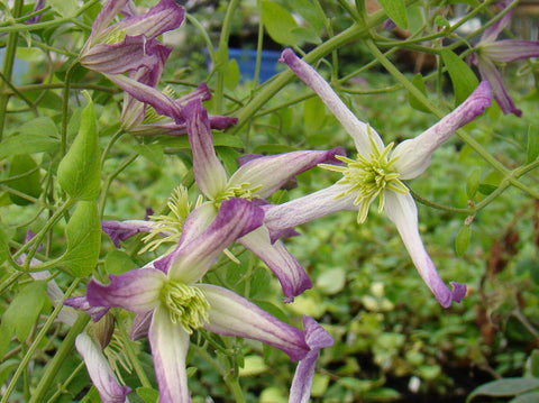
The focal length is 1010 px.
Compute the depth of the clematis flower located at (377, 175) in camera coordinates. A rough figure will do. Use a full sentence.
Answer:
Seen from the camera, the clematis flower located at (377, 175) lies at a depth of 6 inches.
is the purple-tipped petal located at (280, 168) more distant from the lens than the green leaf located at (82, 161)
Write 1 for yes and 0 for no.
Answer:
1
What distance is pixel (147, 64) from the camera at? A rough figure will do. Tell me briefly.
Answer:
In camera coordinates, pixel (147, 64) has a depth of 6 inches.
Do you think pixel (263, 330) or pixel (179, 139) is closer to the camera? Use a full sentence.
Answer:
Looking at pixel (263, 330) and pixel (179, 139), the camera sits closer to pixel (263, 330).
